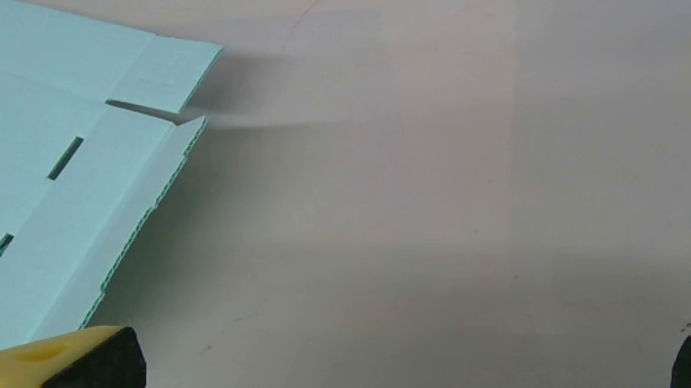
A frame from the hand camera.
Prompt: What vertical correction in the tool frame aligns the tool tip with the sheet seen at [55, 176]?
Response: down: 29 mm

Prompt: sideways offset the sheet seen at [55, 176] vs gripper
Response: left: 140 mm

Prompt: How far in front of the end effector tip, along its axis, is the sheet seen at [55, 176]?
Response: 120 mm

